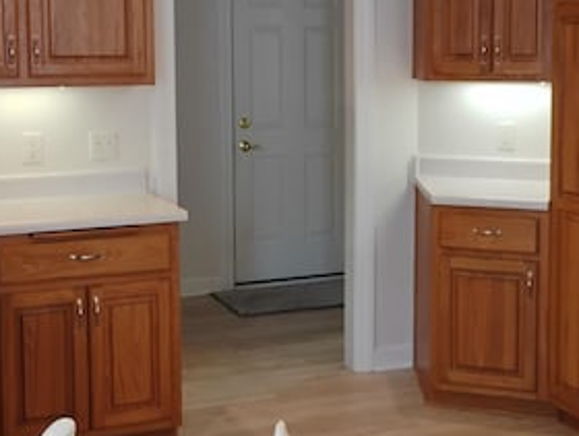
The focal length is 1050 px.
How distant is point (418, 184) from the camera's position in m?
4.63

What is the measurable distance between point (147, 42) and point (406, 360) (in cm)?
193

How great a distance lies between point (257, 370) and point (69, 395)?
128cm

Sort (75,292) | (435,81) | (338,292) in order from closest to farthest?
1. (75,292)
2. (435,81)
3. (338,292)

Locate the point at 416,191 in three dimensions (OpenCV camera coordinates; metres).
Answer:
(0.58, -0.12, 4.73)

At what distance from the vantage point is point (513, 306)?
13.9 ft

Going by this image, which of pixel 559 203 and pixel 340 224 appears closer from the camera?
pixel 559 203

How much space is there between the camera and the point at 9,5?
384cm

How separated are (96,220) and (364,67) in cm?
149

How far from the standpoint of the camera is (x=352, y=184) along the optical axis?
4.75 metres

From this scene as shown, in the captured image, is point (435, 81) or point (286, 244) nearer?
point (435, 81)

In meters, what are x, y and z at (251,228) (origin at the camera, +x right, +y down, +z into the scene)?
(-0.23, 0.06, 6.40)

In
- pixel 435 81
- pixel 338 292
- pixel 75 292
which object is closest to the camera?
pixel 75 292

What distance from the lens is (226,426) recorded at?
4267 millimetres

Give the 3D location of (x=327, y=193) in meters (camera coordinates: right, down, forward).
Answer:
(0.24, -0.16, 6.55)

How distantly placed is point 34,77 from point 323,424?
1.76 metres

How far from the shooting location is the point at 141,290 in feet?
12.7

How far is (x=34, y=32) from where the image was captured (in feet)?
12.8

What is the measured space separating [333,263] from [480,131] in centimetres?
217

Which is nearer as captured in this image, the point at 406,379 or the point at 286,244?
the point at 406,379

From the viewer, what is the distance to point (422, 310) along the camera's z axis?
4.61 meters

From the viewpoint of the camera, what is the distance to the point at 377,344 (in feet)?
16.1

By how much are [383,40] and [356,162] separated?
559 mm
